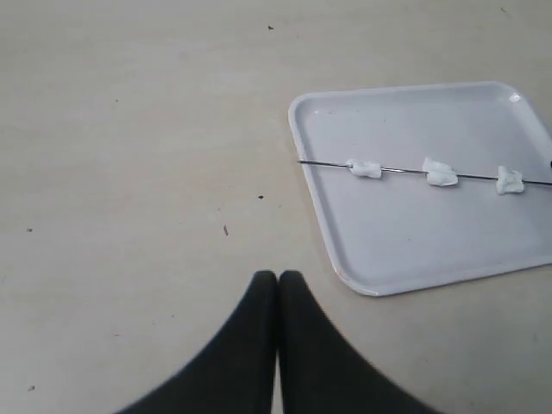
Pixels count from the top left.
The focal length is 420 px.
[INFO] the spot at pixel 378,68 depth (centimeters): 45
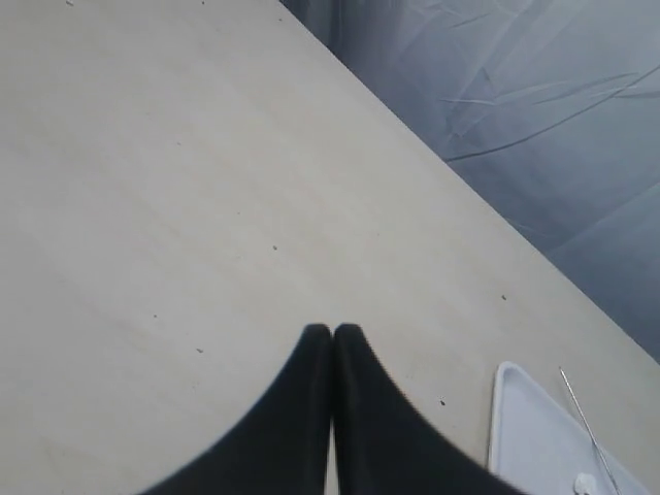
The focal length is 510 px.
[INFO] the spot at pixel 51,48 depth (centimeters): 34
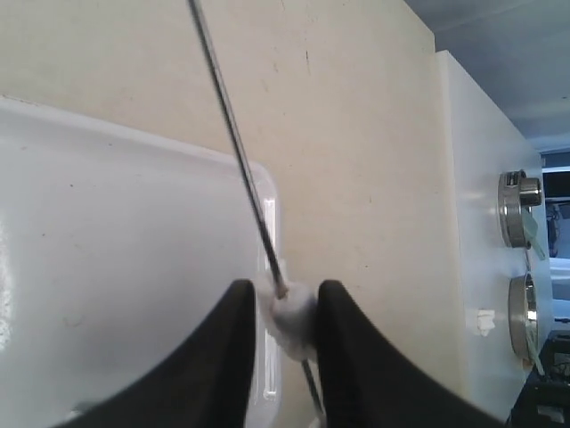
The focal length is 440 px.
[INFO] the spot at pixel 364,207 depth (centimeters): 50
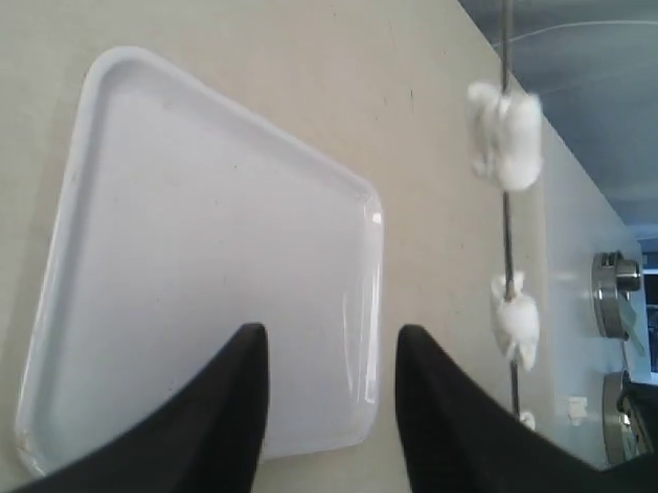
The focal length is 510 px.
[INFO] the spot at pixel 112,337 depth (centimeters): 23
